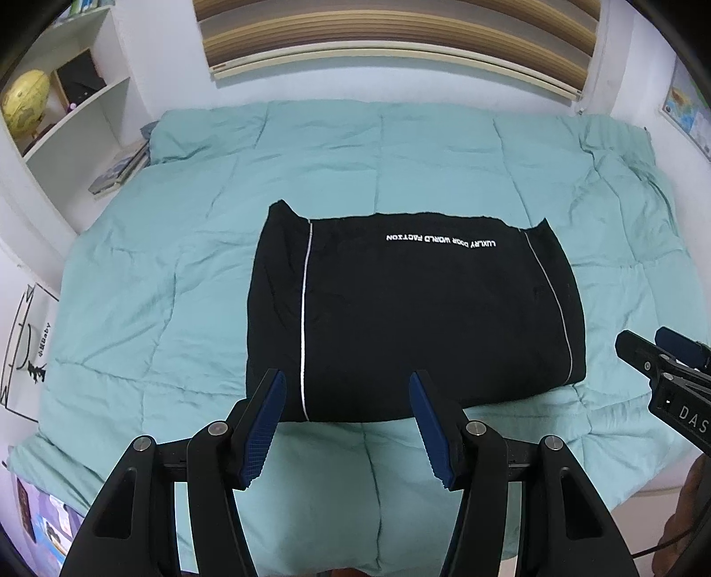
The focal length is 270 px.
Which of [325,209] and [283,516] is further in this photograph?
[325,209]

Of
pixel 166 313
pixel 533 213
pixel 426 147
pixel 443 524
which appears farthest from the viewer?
pixel 426 147

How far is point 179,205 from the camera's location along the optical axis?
58.3 centimetres

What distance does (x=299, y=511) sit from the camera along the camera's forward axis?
0.947 feet

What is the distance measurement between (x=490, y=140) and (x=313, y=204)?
60.0 cm

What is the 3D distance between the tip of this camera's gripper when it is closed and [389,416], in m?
0.240

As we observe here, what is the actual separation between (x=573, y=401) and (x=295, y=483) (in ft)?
1.504

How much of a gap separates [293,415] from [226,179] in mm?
608

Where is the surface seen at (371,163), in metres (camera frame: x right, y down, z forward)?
(0.047, -0.345, 0.618)

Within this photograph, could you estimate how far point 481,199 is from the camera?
1.847ft

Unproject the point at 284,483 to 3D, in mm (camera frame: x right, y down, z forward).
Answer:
(-93, 246, 308)

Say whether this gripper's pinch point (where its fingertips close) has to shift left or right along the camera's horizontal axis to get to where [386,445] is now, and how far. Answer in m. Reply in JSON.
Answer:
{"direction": "right", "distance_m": 0.046}

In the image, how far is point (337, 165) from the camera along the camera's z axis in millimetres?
613

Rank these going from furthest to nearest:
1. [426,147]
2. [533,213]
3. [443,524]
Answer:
[426,147], [533,213], [443,524]

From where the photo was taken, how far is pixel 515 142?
25.53 inches

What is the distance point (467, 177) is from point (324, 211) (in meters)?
0.377

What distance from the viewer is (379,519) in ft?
0.916

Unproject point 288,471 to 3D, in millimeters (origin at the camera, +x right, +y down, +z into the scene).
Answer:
(-87, 230, 316)

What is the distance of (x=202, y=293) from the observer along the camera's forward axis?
0.466 meters

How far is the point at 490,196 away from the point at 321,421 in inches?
23.72

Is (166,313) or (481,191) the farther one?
(481,191)

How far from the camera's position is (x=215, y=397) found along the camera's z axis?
36.8 cm

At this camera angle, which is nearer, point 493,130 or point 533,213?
point 533,213

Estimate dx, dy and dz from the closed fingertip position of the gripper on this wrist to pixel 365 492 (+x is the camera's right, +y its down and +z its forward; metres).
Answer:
(0.017, 0.218, 0.171)

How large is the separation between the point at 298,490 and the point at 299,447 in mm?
64

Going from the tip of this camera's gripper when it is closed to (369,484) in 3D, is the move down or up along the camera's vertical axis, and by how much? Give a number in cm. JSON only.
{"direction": "down", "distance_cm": 20.7}

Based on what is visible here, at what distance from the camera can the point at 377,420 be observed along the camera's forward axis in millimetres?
336
